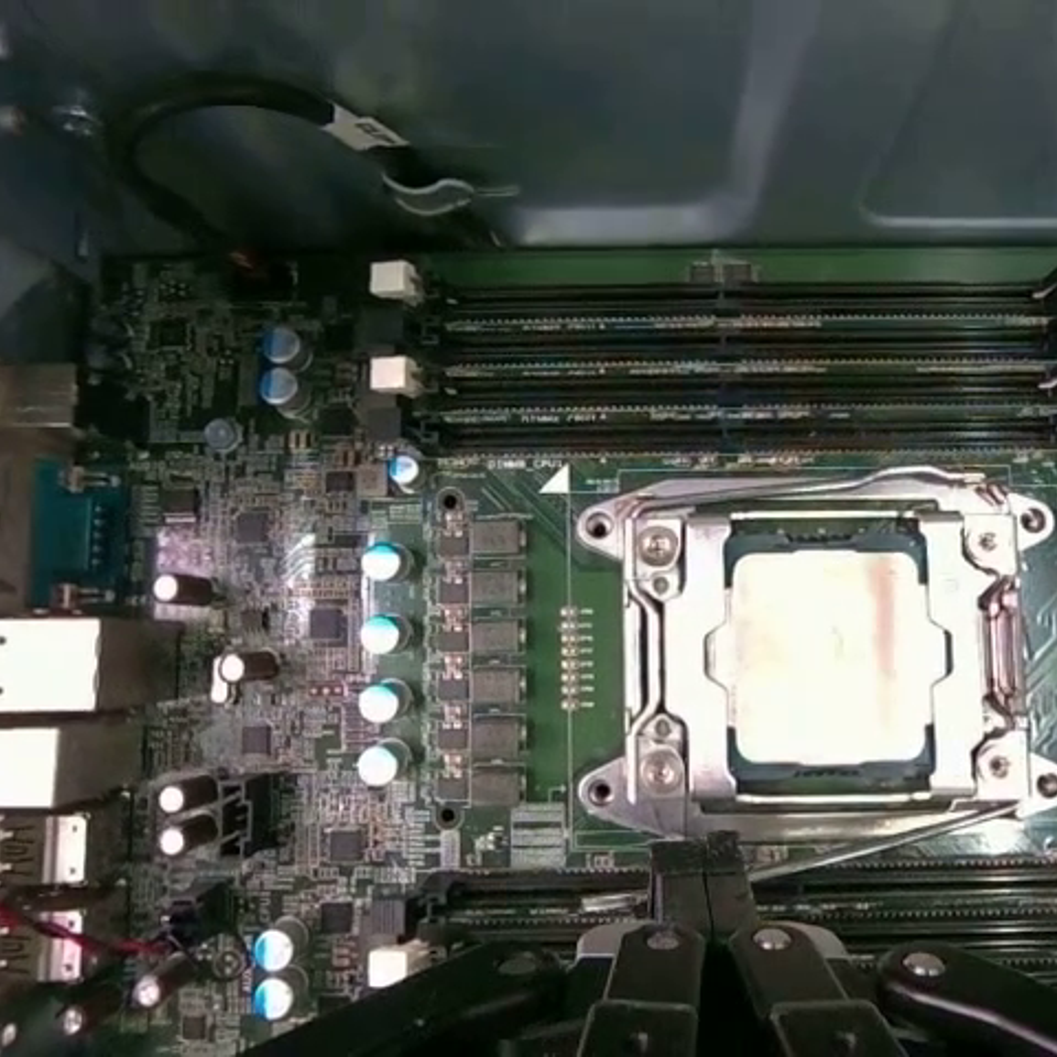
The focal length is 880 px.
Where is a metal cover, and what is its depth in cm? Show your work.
Location: (692, 663)
Edges: (624, 670), (1020, 650)
Apparent size = sqrt((1020 - 624)^2 + (670 - 650)^2) = 397 px
Actual size: about 8.2 cm
Distance = focal length * actual size / apparent size = 880 * 8.2 / 397 = 18.2 cm
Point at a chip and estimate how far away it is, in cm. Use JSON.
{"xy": [829, 657], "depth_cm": 17.8}
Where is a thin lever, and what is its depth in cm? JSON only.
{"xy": [914, 837], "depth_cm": 18.0}
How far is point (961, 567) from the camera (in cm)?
18.1
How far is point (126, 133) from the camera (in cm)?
13.9
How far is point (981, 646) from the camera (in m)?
0.180
